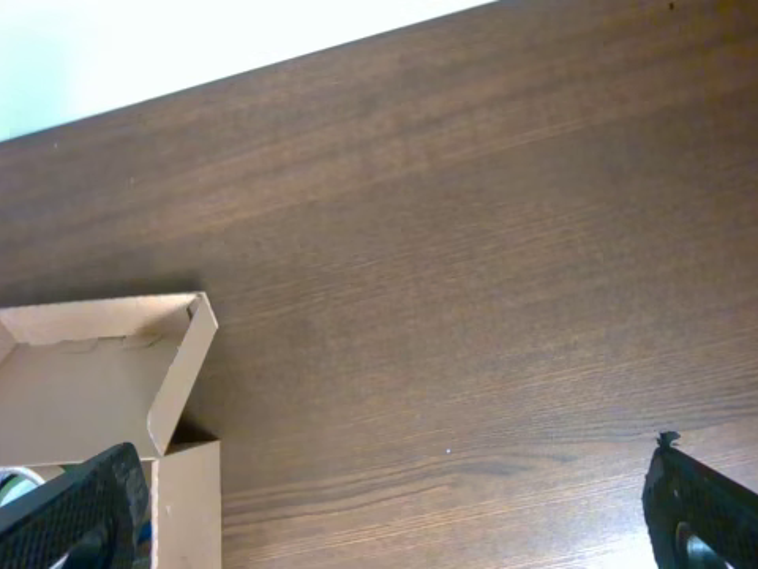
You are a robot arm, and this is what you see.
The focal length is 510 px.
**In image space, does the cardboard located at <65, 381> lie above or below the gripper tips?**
above

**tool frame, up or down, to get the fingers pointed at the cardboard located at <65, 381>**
down

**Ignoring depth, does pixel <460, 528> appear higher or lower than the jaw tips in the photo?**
lower

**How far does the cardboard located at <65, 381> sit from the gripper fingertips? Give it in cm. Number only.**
42.8

